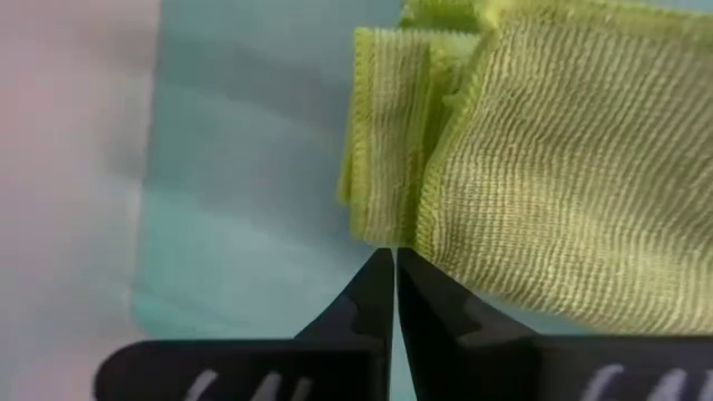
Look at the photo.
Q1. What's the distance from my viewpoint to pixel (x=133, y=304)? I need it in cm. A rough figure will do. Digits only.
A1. 16

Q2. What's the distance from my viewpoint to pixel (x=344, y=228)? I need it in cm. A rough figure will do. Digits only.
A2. 14

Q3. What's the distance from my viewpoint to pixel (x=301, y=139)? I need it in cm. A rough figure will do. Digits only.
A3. 13

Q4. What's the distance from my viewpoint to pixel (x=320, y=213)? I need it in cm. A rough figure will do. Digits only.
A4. 14

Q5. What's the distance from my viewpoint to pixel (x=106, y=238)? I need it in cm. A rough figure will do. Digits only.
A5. 16

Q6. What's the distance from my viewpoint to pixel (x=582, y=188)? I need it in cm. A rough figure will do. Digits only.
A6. 10

